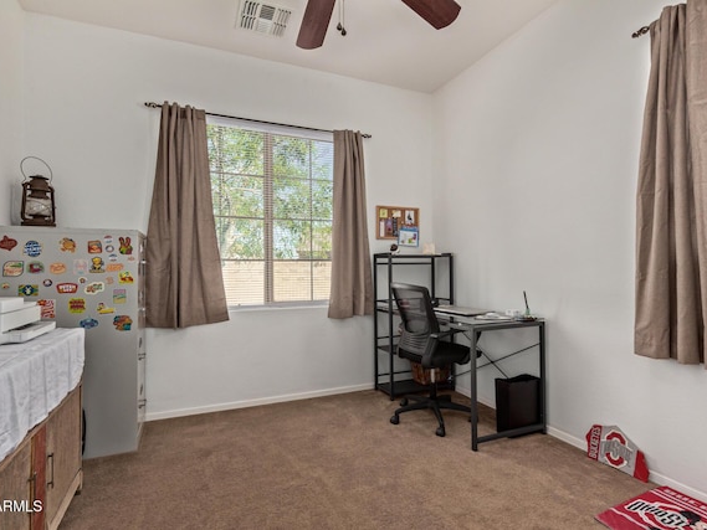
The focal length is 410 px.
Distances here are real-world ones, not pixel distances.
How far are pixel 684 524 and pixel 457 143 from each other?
118 inches

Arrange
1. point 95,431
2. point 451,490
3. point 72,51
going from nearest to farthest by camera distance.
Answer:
point 451,490 < point 95,431 < point 72,51

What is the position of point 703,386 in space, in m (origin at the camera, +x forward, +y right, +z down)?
(1.95, 1.68, 0.58)

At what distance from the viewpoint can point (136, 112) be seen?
304cm

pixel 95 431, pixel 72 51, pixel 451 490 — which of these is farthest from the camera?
pixel 72 51

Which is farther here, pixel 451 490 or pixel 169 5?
pixel 169 5

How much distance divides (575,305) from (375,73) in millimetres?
2582

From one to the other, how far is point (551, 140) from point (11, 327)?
317 cm

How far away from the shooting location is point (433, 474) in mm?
2213

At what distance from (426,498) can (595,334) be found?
4.62 feet

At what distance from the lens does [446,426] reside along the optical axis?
287 centimetres

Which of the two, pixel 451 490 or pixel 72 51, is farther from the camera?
pixel 72 51

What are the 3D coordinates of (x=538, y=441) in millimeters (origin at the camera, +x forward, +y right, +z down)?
(2638, 1203, 1147)

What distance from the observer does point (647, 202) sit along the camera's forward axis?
82.9 inches

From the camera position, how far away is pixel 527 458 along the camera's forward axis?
7.86 feet

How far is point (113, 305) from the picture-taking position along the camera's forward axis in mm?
2450

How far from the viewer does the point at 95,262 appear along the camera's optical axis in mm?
2409

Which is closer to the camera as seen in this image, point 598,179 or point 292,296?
point 598,179

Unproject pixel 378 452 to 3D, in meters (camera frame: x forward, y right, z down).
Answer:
(2.48, 0.15, 1.15)

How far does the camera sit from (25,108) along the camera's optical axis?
9.07 feet

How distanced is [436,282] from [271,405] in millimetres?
1905

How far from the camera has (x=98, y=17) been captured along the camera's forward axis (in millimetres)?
2855

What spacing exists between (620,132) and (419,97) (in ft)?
7.03
